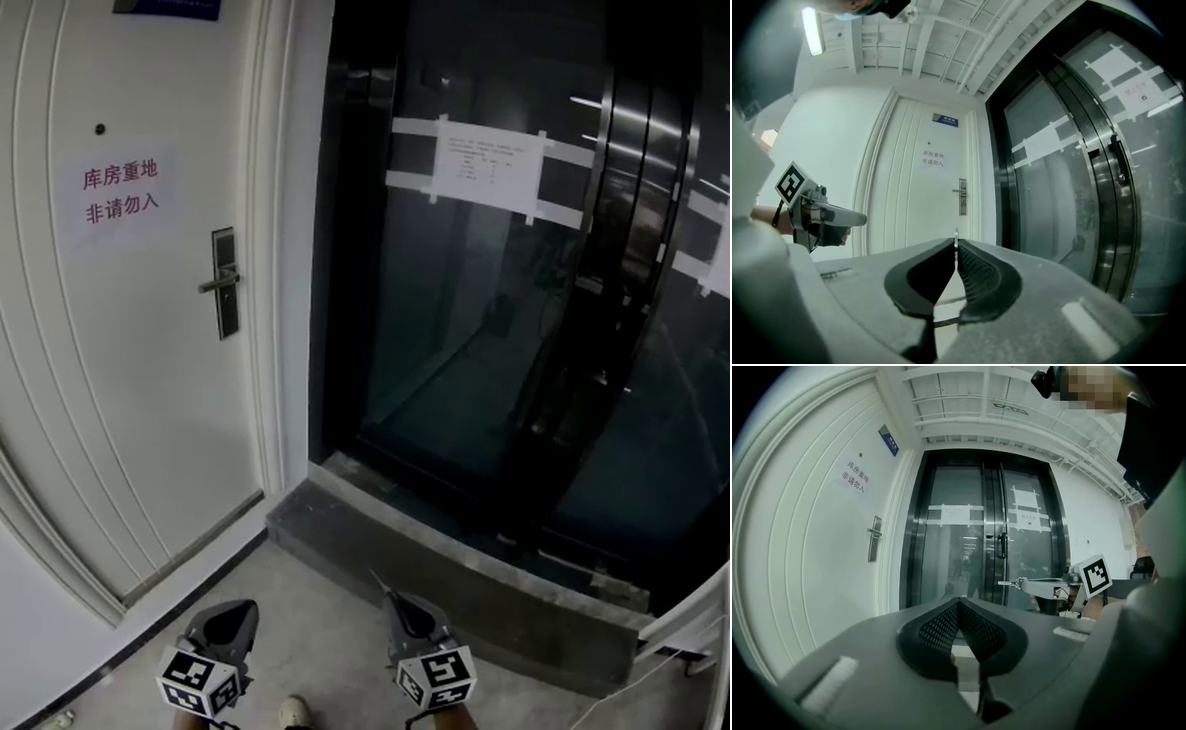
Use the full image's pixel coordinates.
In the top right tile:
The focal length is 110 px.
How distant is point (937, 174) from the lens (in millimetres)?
930

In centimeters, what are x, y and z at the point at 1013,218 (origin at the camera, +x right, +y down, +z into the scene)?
(53.4, 35.9, 98.7)

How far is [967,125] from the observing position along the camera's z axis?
1159 millimetres

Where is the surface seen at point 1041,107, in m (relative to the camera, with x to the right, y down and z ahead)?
(0.746, -0.669, 0.748)

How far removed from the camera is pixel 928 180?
2.923ft

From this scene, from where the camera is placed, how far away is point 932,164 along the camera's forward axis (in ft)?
3.041

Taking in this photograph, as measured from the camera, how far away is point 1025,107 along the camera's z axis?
921 mm

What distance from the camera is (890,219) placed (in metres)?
0.722

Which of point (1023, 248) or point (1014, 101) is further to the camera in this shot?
point (1014, 101)

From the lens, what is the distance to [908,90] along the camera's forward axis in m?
0.917

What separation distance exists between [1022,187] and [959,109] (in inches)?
42.73

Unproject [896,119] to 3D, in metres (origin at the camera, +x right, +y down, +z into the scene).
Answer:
(-0.577, -0.575, 0.856)

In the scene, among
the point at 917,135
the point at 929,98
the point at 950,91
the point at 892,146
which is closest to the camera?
the point at 892,146

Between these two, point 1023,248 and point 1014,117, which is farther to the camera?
point 1014,117

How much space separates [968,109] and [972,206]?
1115 millimetres

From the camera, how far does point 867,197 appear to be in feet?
2.136

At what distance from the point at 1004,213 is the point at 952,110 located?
1.230 meters

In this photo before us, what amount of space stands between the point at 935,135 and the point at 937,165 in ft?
0.965

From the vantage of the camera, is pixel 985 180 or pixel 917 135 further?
pixel 985 180

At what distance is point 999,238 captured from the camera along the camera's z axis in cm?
97.3

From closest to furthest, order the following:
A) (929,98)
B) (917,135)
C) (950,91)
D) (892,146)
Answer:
(892,146)
(917,135)
(929,98)
(950,91)

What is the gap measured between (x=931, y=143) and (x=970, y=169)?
0.437 metres

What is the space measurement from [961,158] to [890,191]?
691 millimetres
